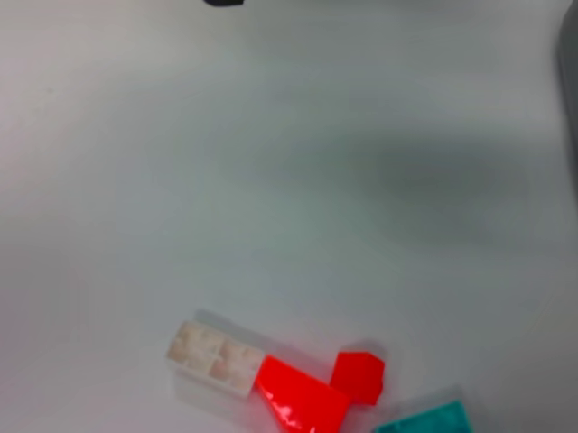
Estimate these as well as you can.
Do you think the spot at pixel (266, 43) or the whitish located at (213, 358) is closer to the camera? the whitish located at (213, 358)
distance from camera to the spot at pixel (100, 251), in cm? 21.1 centimeters
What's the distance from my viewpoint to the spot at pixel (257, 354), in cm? 18.9 centimeters
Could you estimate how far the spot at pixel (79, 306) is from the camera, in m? 0.200 meters
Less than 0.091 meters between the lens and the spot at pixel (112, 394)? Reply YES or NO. NO
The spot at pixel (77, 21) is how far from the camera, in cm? 26.5 centimeters
